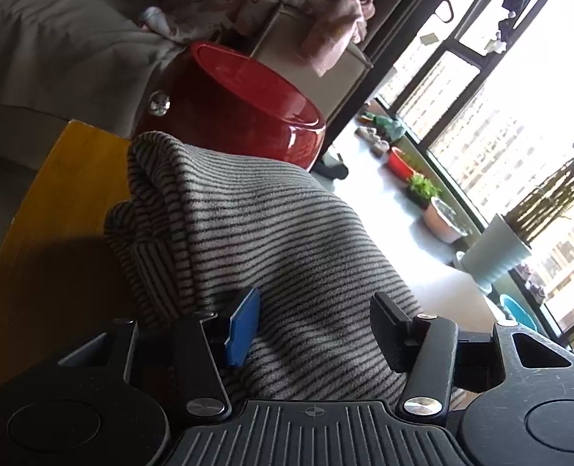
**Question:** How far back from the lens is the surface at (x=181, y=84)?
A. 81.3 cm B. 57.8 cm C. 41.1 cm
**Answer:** C. 41.1 cm

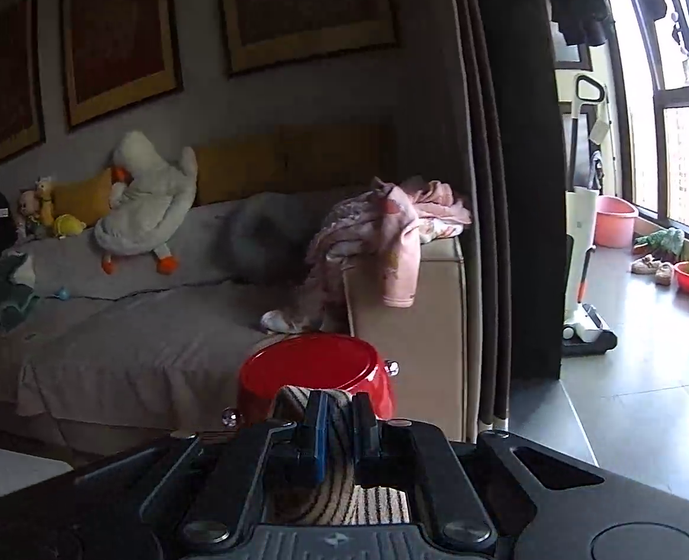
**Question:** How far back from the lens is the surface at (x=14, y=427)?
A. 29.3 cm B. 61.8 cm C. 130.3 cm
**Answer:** C. 130.3 cm

